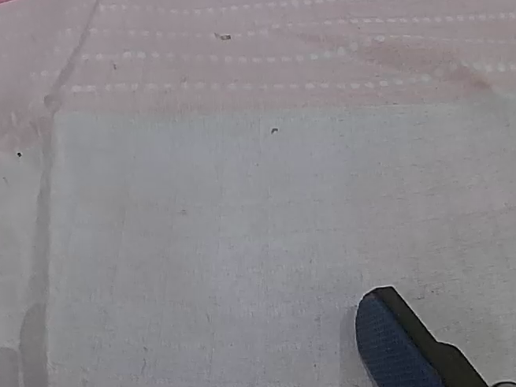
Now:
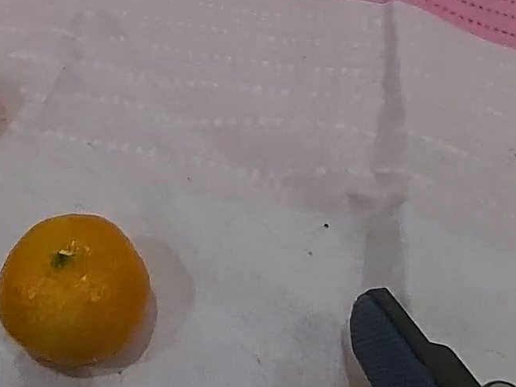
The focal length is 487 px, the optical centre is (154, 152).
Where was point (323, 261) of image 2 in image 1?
[20, 183]
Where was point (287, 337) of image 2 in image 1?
out of view
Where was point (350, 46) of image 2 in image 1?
[70, 12]
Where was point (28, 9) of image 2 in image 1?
out of view
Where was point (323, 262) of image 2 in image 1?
[20, 183]
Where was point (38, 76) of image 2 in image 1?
out of view
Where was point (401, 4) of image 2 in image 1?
out of view
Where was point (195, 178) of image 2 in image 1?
out of view
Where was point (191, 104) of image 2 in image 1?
out of view
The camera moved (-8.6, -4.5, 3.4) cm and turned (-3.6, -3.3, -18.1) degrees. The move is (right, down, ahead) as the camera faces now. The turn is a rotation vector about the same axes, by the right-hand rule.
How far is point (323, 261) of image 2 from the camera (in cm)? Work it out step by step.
Match in image 1: (20, 183)
Lens distortion: too large to triangulate
Estimated depth ~ 13.4 cm
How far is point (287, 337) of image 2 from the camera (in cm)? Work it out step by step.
Match in image 1: out of view, so can't triangulate
Estimated depth ~ 12.2 cm
